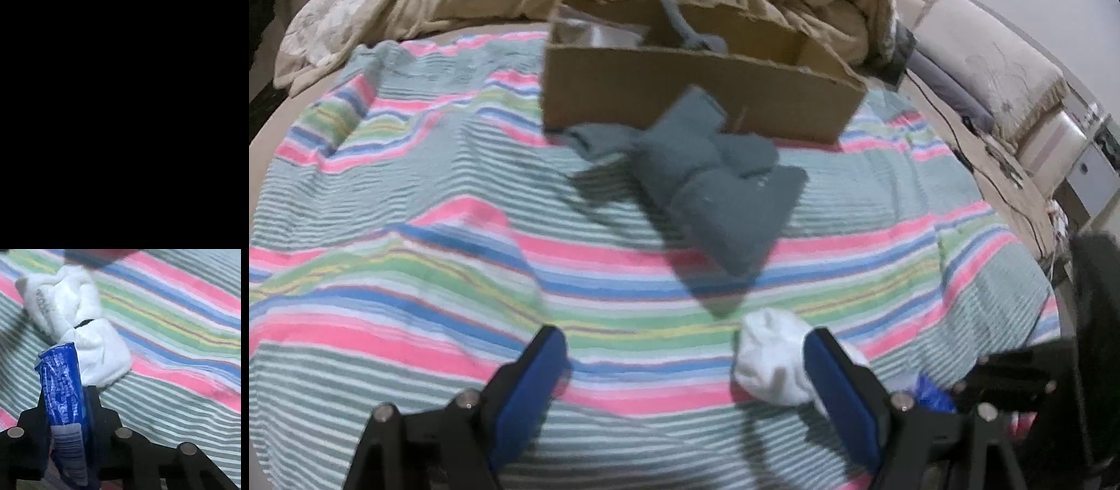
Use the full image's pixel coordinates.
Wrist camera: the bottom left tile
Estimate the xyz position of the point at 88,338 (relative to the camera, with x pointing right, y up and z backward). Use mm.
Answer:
(-19, 19, -128)

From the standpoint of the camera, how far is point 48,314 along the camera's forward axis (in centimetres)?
12.4

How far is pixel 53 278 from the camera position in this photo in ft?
0.428

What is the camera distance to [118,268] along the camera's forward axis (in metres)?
0.165

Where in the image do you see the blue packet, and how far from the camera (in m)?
[66,414], 0.087 m

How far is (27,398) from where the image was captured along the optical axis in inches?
5.37

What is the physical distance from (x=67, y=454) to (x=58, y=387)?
30 millimetres

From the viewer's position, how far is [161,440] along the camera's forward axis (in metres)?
0.126

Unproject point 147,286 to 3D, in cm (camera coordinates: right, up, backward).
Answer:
(2.3, 6.5, -16.2)

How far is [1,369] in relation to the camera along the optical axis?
0.439ft

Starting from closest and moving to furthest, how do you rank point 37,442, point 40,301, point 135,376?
point 37,442 → point 40,301 → point 135,376

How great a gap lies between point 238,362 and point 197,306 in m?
0.055

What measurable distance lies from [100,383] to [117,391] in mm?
14

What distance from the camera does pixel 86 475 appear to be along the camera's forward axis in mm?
89

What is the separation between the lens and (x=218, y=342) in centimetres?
14.6

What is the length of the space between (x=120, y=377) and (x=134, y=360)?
17 mm

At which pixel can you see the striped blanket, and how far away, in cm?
(210,324), 15.4 cm

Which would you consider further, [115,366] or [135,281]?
[135,281]

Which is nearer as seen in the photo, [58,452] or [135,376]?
[58,452]
